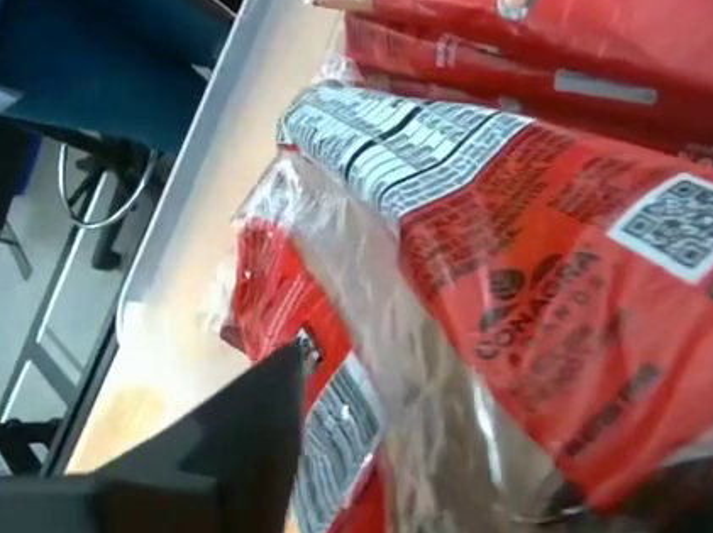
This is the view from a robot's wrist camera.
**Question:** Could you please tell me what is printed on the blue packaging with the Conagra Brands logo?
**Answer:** The packaging with the Conagra Brands logo is actually red, not blue, and it also has a printed nutrition-style panel and a square code.

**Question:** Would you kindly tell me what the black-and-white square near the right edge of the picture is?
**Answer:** It is a QR code.

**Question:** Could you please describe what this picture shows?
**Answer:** Several shiny plastic packages with printed labels lie on a light-coloured surface, with a dark gripper part at the lower left and furniture legs on the floor beyond.

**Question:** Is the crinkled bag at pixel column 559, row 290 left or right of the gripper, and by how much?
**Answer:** 2.4 centimetres right

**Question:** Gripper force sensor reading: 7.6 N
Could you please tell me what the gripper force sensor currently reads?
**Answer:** The gripper force sensor reads 7.6 N.

